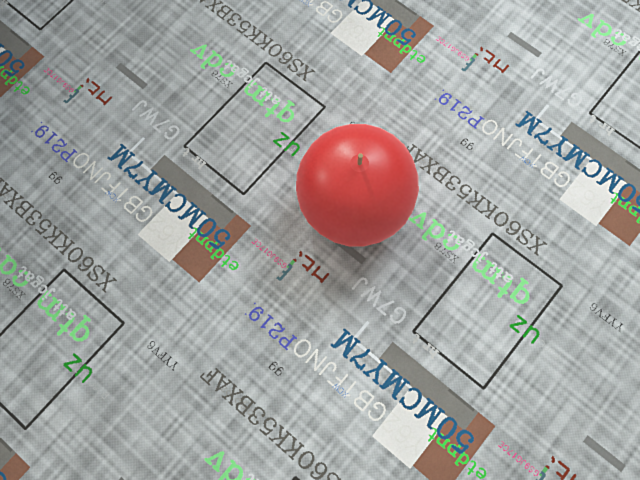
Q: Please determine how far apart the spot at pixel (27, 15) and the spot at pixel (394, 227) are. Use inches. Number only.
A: 11.9
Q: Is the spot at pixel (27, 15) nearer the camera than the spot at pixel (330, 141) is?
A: No.
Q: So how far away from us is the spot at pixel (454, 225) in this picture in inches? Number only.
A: 17.2
